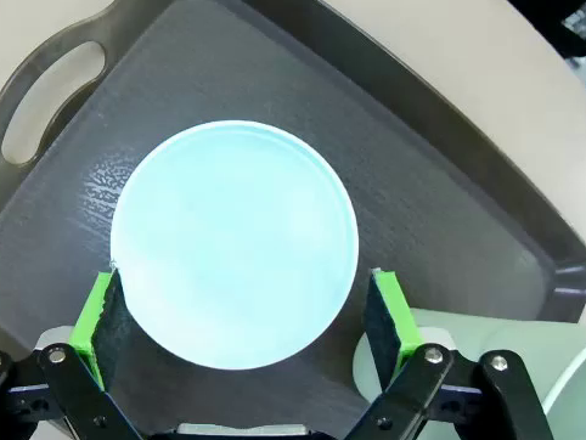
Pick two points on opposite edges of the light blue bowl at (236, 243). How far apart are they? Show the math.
Real size ≈ 11.4 cm
Edge pixels: (194, 126), (277, 361)
Size in pixels = √((277 - 194)² + (361 - 126)²) = 249 px
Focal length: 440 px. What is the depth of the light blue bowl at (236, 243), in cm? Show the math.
Depth = focal length × real size / size in pixels = 440 × 11.4 / 249 = 20.1 cm
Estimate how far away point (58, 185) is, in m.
0.239
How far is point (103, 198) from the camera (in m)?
0.241
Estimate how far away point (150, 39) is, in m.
0.260
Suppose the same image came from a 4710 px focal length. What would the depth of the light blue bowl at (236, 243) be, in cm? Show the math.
Depth = focal length × real size / size in pixels = 4710 × 11.4 / 249 = 215.6 cm
